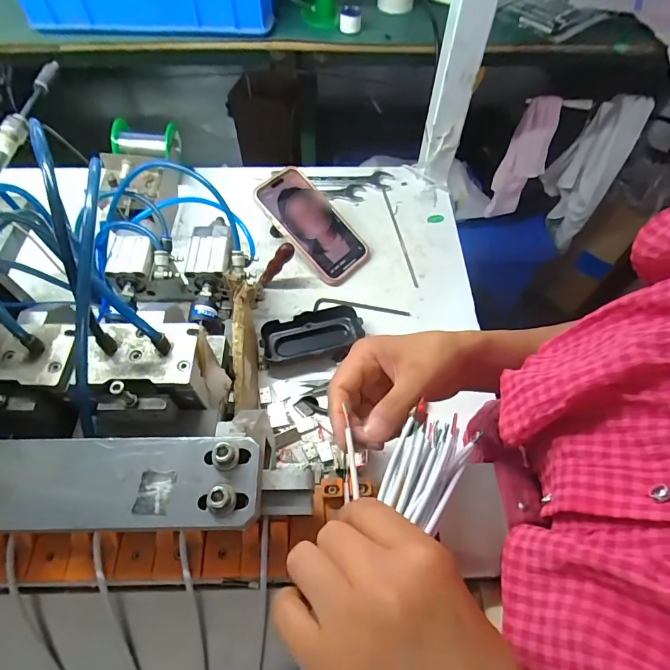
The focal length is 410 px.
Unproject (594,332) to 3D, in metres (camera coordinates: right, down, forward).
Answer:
(0.174, -0.002, 0.277)

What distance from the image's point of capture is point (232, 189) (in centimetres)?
63.4

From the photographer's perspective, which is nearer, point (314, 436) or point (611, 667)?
point (611, 667)

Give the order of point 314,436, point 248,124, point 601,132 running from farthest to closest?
1. point 248,124
2. point 601,132
3. point 314,436

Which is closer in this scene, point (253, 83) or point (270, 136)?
point (253, 83)

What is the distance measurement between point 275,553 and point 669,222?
0.31m

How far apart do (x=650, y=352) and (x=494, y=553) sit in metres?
0.37

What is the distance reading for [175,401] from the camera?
25.8cm

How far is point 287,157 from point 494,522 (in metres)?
1.66

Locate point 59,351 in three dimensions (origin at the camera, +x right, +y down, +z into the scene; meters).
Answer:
(-0.168, 0.010, 0.249)

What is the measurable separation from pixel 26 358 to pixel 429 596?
0.829 feet

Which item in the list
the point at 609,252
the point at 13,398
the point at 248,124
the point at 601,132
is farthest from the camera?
the point at 248,124

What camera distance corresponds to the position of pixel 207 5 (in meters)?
0.53

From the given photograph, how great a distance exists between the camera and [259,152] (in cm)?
175.7

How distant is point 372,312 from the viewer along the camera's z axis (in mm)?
490

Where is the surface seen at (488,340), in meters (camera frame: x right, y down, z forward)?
(0.120, 0.005, 0.320)

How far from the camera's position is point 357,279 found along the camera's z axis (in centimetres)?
51.0

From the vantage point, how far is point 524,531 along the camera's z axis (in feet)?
0.76

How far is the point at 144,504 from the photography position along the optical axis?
184mm

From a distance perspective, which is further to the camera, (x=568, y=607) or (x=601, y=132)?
(x=601, y=132)

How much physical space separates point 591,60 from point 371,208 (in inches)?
14.64

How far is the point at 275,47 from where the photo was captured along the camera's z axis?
54.6 cm

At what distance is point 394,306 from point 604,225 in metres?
0.85
